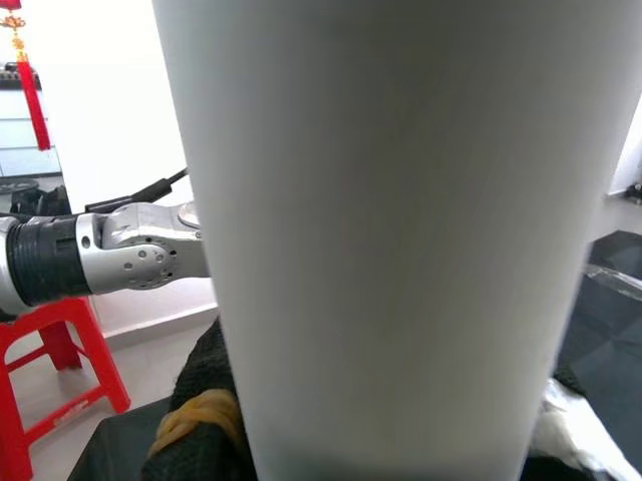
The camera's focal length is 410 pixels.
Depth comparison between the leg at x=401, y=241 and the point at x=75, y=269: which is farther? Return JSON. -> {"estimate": "point at x=75, y=269"}
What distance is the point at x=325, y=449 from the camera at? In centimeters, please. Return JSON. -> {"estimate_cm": 6.3}
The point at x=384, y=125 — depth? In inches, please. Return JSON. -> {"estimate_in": 1.8}
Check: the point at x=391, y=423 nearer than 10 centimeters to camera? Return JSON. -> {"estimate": true}
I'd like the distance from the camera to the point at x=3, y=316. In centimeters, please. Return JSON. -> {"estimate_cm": 24.4}
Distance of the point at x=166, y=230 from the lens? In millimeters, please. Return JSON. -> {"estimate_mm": 269}
